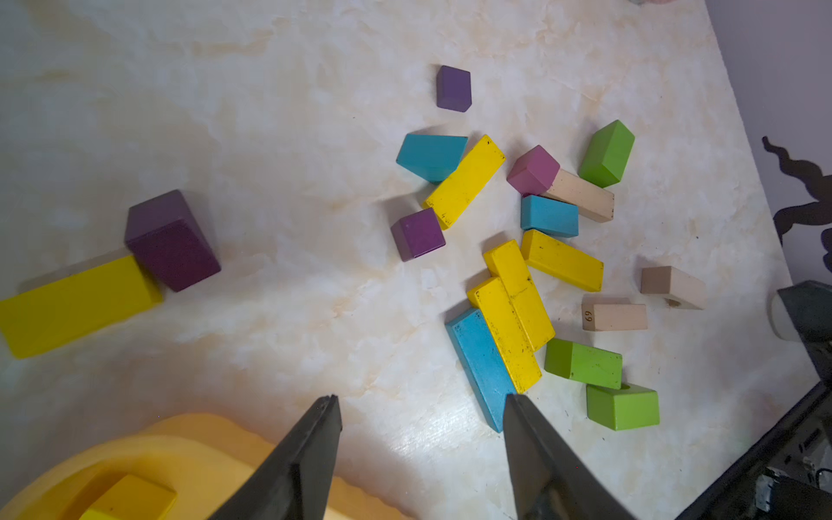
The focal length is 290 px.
If the column index for the blue bar at (482,365) were accidentally copied from the dark purple block at (173,242), would it be too small or too large, with columns numbered left to right?
=> too small
With two side-by-side cameras at this spot, which would have the bigger pixel offset between views: the outlying yellow bar at (77,306) or the blue bar at (482,365)?
=> the outlying yellow bar
Suppose someone rolled the outlying yellow bar at (77,306) directly at the blue bar at (482,365). Would it head toward the left or right of the photo?
=> right
Which side of the gripper, right or left, faces away from the outlying yellow bar at (77,306) in the camera image?
=> right
Suppose you trimmed away the left half of the picture. Would most of the tray at (181,446) remain?
=> no
